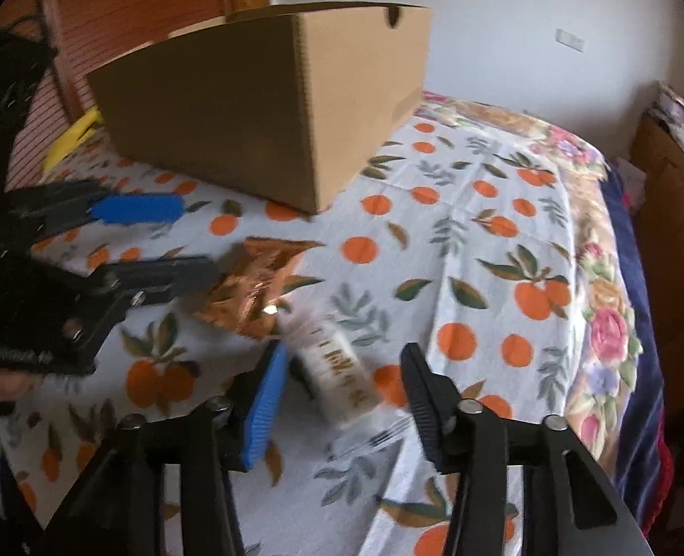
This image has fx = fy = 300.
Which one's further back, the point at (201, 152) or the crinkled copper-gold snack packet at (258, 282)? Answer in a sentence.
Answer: Of the point at (201, 152) and the crinkled copper-gold snack packet at (258, 282), the one sitting further away is the point at (201, 152).
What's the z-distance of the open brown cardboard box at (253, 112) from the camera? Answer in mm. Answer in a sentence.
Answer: The open brown cardboard box at (253, 112) is at a depth of 140 millimeters.
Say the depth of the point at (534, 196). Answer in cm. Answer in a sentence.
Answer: From the lens, the point at (534, 196) is about 20.2 centimeters away.
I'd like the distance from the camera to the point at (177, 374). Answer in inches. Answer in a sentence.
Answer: Looking through the camera, the point at (177, 374) is about 5.0 inches away.
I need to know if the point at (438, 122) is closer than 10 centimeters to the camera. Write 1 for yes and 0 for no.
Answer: 0
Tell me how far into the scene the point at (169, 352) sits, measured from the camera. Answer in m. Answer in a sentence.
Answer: From where the picture was taken, the point at (169, 352) is about 0.135 meters away.
